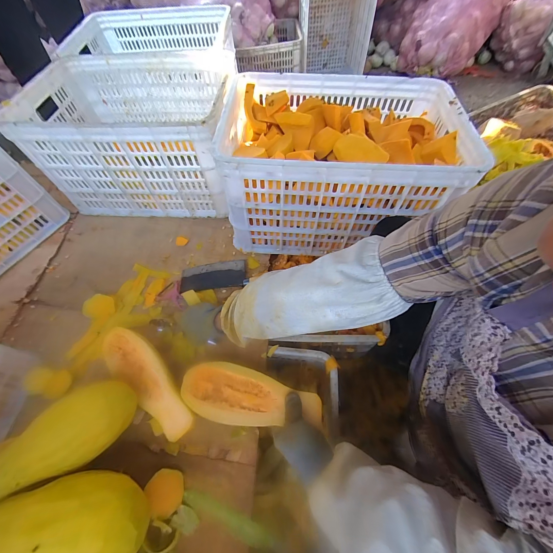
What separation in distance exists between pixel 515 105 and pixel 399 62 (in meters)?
0.926

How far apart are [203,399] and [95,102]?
102.4 cm

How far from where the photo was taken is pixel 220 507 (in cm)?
45.8

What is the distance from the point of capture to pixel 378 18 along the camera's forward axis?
182.5 cm

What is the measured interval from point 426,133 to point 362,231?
27.2cm

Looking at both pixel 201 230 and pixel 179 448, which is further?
pixel 201 230

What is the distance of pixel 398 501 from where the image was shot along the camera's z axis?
0.996 ft

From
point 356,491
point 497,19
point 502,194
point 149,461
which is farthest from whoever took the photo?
point 497,19

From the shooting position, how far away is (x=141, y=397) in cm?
52.1

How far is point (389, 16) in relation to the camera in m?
1.817

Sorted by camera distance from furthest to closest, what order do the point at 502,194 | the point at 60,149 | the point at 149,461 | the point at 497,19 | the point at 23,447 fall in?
the point at 497,19 > the point at 60,149 > the point at 149,461 > the point at 23,447 > the point at 502,194

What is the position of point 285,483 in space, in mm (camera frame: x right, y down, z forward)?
(20, 461, 567)

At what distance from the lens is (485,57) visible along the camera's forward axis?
1720 mm

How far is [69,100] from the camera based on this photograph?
0.796 m

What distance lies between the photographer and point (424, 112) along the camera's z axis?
70.5 centimetres

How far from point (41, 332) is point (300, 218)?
0.709m

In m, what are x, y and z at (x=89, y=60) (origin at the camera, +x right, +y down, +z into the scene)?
(-0.564, -0.652, 0.778)

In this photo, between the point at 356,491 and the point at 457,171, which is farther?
the point at 457,171

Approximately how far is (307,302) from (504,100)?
1434mm

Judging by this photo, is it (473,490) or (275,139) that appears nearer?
(473,490)

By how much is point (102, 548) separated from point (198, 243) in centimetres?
62.1

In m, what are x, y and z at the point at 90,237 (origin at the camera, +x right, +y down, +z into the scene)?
(-0.578, -0.121, 0.795)

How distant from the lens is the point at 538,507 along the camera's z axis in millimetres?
209
